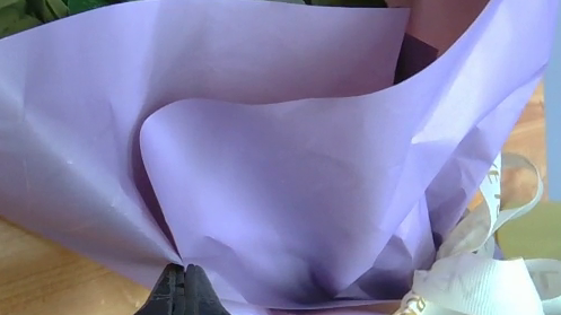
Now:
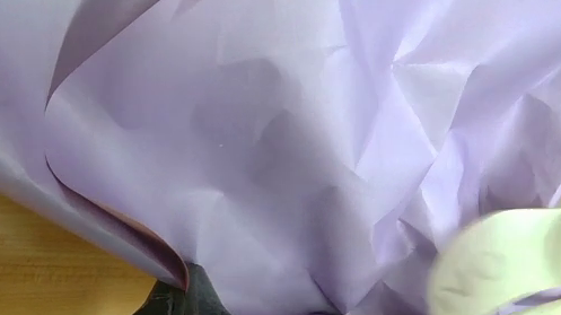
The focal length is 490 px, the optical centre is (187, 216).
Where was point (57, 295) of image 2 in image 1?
out of view
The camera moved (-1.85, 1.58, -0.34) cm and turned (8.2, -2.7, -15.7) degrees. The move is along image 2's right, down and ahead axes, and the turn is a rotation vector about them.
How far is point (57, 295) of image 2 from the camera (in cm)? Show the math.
Match in image 1: out of view, so can't triangulate
Depth by eye: about 15.1 cm
